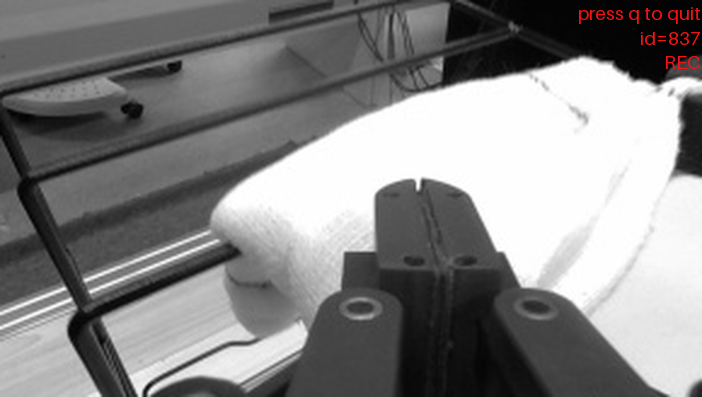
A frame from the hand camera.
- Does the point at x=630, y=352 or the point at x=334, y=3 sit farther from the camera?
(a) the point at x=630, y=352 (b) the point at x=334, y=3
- b
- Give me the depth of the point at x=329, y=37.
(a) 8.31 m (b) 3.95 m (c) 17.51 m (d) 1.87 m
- d
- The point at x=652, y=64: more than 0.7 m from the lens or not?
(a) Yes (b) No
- a
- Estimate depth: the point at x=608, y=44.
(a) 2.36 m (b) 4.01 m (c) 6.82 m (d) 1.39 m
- d
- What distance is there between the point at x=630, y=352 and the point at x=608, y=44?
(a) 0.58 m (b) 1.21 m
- b
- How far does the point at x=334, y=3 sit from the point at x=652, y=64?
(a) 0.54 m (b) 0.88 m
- b
